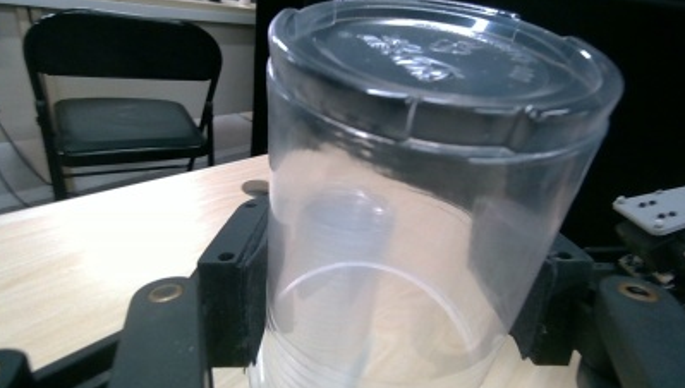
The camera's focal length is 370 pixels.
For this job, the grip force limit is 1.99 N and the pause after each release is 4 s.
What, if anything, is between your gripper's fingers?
A clear plastic cup, held upside down, is between my gripper's fingers.
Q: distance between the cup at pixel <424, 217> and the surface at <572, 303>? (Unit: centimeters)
It's about 4.1cm.
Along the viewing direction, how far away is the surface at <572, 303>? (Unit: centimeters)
7.4cm.
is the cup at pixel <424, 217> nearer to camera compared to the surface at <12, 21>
Yes
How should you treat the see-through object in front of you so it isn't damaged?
Grip it gently and evenly, because thin plastic can bend or crack if squeezed too hard.
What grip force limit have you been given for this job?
The grip force limit is 1.99 N.
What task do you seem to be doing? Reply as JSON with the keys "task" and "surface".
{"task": "handling clear plastic cups", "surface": "light wooden table"}
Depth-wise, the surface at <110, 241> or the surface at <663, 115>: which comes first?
The nearer one is the surface at <110, 241>.
